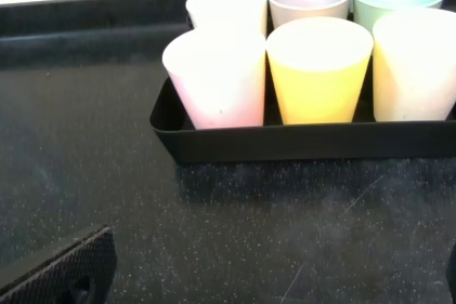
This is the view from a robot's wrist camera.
From the camera's view, which side of the yellow cup at 320,45 should I push, right or left, to slide it toward the white cup at 430,41?
[A] right
[B] left
[B] left
Should the operator aim the camera further right or left to push the yellow cup at 320,45 out of the frame sooner?
[A] right
[B] left
[B] left
Which way should the gripper drift, right or left, to bump into the white cup at 430,41?
[A] left
[B] right
[B] right
